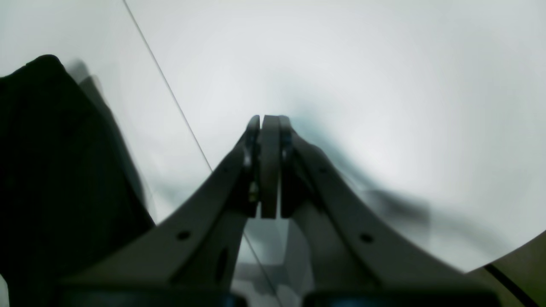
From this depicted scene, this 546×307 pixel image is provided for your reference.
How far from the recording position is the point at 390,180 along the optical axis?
152 mm

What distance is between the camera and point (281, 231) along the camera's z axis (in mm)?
170

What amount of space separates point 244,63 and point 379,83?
0.306ft

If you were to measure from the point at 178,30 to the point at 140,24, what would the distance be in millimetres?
34

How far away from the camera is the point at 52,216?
0.180m

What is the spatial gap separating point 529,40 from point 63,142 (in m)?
0.319

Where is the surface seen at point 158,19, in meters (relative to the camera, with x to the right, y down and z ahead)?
(-0.090, -0.105, 0.182)

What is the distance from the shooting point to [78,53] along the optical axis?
200 mm

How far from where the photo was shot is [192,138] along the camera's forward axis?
0.181 meters

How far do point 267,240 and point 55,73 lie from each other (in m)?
0.209

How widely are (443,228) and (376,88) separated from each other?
0.322ft

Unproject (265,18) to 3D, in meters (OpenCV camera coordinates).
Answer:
(-0.006, -0.095, 0.164)

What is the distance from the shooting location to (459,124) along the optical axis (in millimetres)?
142

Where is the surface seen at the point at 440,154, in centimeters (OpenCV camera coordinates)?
(10.4, 0.0, 14.5)

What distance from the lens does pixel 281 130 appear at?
10.4 cm

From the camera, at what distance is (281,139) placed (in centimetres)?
9.8

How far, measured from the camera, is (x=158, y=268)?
0.157 ft

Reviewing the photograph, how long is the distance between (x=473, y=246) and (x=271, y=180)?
5.67 inches
